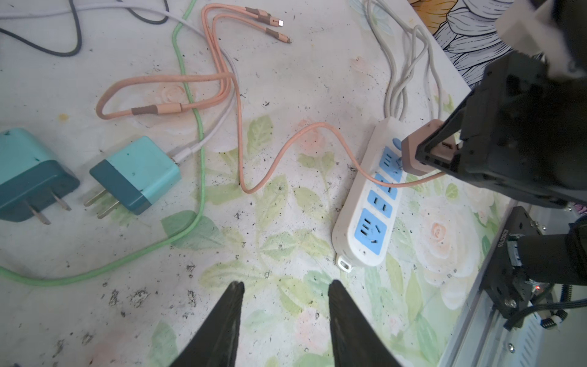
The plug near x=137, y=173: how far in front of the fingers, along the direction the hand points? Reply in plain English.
The fingertips would draw level with the plug near x=137, y=173 after a forward move of 3.1 in.

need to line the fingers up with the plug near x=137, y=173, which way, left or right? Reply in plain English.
Relative to my fingers, the plug near x=137, y=173 is on my left.

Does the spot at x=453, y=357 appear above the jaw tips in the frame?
No.

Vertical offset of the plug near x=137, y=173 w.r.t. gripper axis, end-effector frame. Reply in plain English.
Relative to where the jaws point in the wrist view, the plug near x=137, y=173 is 0.8 in up.

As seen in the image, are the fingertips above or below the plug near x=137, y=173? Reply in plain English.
The fingertips appear below the plug near x=137, y=173 in the image.

